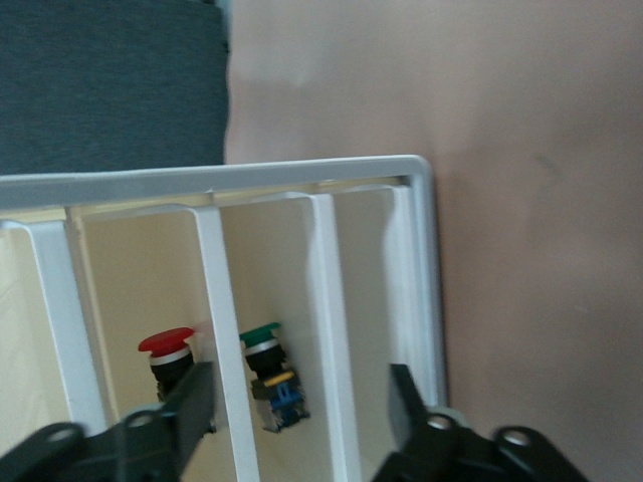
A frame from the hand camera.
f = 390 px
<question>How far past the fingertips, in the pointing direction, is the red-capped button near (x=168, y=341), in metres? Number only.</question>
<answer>0.12</answer>
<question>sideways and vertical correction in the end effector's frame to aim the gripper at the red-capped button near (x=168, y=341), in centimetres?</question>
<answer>left by 11 and down by 2</answer>
